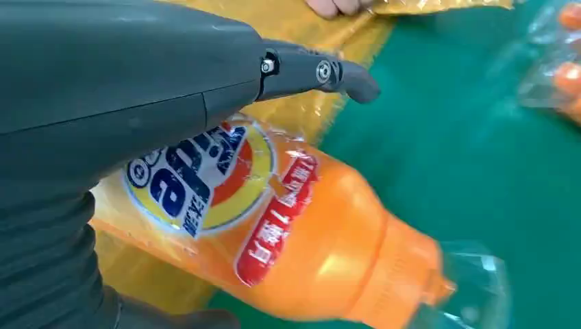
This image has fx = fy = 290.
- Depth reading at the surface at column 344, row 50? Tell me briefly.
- The camera is 9.5 inches from the surface at column 344, row 50.
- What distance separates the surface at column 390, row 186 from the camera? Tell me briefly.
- Roughly 7.2 inches.
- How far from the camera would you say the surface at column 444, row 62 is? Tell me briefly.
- Approximately 9.3 inches.
